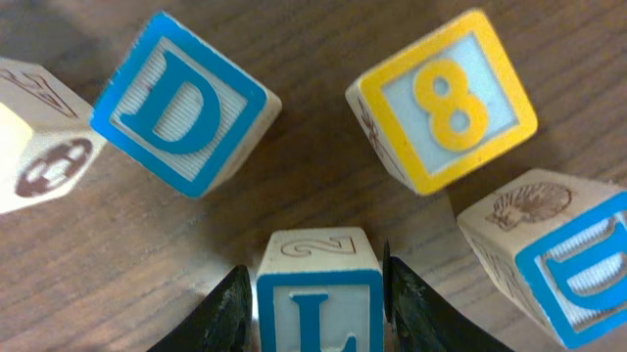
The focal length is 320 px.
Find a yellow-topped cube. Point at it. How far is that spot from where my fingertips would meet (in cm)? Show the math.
Where the fingertips would meet: pixel (309, 291), depth ≈ 9.5 cm
Yellow-topped cube: pixel (441, 104), depth ≈ 6.7 cm
Ahead = object depth - fingertip depth = 6.7 - 9.5 = -2.8 cm
Right of the fingertips ≈ 2.8 cm
Down from the fingertips ≈ -5.0 cm
Distance = √(ahead² + right² + down²) = √((-2.8)² + 2.8² + (-5.0)²) = 6.4 cm
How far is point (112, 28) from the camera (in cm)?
9.6
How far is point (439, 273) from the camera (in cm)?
10.7
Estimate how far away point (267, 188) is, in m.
0.103
